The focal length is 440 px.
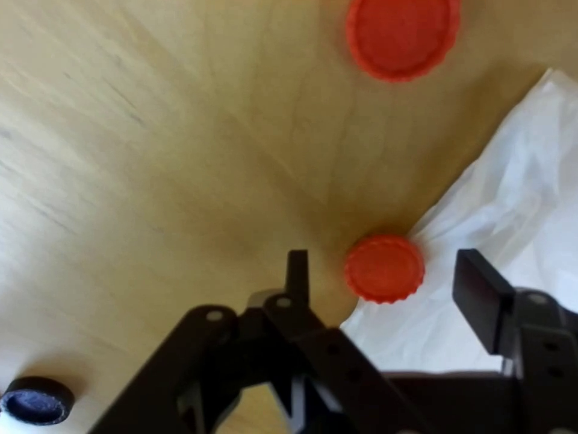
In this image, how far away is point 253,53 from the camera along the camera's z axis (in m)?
0.135

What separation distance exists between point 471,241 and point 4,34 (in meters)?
0.175

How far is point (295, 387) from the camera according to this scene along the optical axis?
0.337 ft

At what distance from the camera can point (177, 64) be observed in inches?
5.37

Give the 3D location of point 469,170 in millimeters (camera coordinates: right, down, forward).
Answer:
(66, -17, 159)

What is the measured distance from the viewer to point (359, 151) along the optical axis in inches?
6.11

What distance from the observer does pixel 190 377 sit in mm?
94

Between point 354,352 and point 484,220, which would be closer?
point 354,352

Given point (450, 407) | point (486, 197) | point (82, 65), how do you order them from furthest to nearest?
point (486, 197) → point (82, 65) → point (450, 407)

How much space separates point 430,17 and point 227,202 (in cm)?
9.1

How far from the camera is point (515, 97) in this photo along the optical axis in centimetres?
14.5

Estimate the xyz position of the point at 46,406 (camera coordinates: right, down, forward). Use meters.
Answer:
(-0.119, 0.093, 0.221)

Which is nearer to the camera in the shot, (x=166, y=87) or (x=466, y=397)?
(x=466, y=397)

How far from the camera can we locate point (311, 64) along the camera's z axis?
0.451 ft

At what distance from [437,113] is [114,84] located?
0.343 feet

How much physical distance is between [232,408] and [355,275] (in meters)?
0.080

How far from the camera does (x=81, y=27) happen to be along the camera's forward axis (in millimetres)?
130
